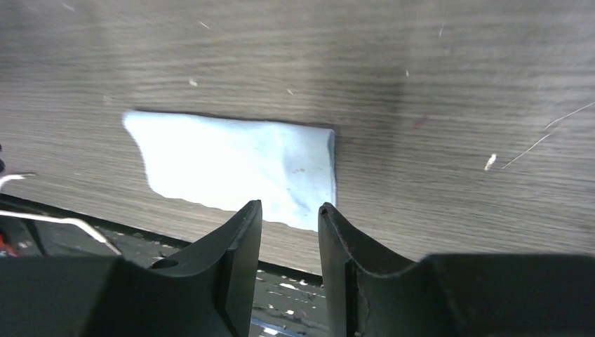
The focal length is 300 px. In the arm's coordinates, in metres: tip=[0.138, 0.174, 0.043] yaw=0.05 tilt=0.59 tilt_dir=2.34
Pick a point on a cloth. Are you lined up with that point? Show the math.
Cloth: at (232, 165)
Going straight down, the gripper lands at: (309, 183)
Gap right in the picture: about -0.051 m
Gap up in the picture: about 0.003 m
Picture right, in the arm's axes = (cos(yaw), sin(yaw)) = (cos(0.05), sin(0.05)) = (0.999, 0.050)
Picture up, in the arm's axes = (-sin(yaw), cos(yaw)) = (-0.050, 0.999)
Move = gap right * picture right + gap up * picture up = -0.051 * (0.999, 0.050) + 0.003 * (-0.050, 0.999) = (-0.051, 0.000) m
Target = tip + move = (0.138, 0.174) + (-0.051, 0.000) = (0.087, 0.174) m
Length of the move = sqrt((-0.051)^2 + 0.000^2) = 0.051 m
Lined up (within 0.02 m)? 0.051 >= 0.02, so no
